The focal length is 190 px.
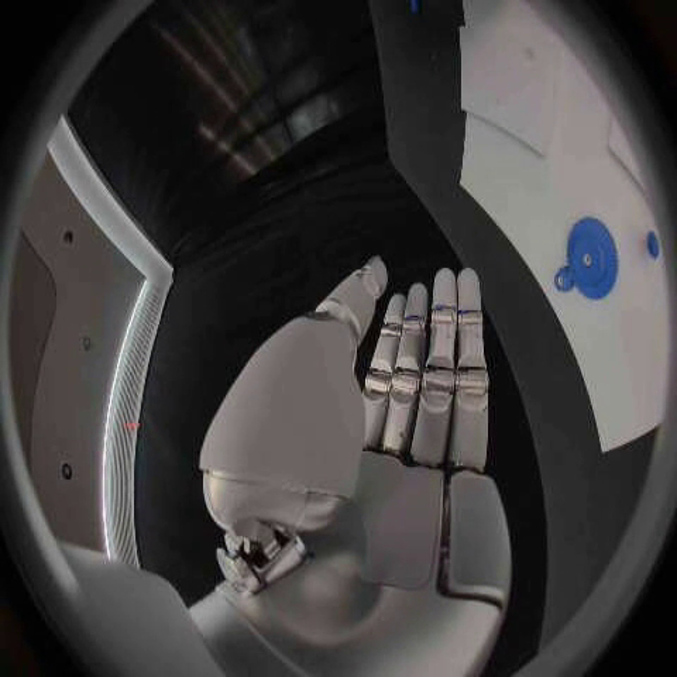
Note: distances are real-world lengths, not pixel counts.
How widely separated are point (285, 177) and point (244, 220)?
14.23 inches

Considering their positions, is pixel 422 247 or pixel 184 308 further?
pixel 184 308

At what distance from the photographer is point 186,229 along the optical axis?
1.125 metres

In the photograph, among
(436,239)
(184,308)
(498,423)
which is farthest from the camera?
(184,308)

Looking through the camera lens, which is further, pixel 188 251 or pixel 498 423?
pixel 188 251

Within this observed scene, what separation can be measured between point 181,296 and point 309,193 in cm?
104.7

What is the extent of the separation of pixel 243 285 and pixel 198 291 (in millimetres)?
419

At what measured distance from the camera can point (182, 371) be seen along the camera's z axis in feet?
2.866

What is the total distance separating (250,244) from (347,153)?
0.769 meters

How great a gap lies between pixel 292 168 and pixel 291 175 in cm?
4.0

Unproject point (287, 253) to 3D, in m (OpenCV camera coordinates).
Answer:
(-0.285, -0.352, 0.922)

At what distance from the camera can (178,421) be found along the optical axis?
78.8 cm

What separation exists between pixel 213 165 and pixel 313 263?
36.04 inches

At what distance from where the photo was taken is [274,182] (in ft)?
3.607

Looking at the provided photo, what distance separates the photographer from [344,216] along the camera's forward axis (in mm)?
915

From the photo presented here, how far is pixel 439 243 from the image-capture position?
76.1cm

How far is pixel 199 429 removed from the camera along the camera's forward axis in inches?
29.44

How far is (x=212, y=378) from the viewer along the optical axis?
81.1 centimetres

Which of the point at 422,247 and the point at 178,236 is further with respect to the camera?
the point at 178,236

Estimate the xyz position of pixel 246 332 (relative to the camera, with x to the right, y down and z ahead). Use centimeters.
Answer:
(-45.4, -2.8, 83.9)

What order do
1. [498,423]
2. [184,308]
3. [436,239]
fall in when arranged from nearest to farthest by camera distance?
1. [498,423]
2. [436,239]
3. [184,308]

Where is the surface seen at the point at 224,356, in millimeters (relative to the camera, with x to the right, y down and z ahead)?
(-570, 65, 830)

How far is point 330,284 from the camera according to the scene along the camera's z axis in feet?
2.632
